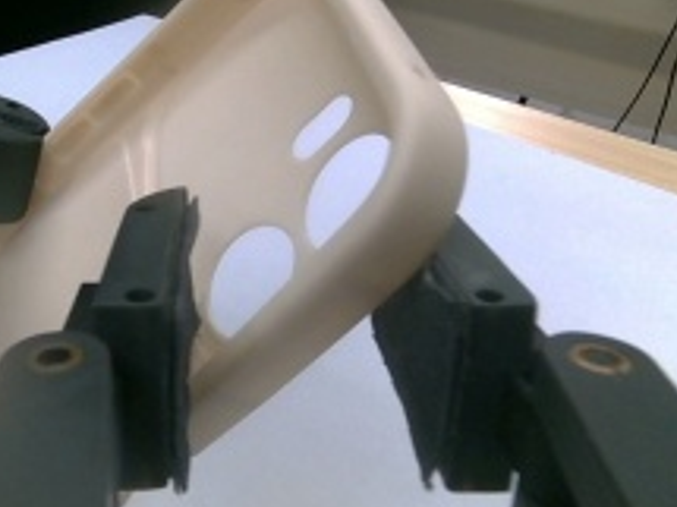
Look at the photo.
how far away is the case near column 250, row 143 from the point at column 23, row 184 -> It comes to 5.7 centimetres.
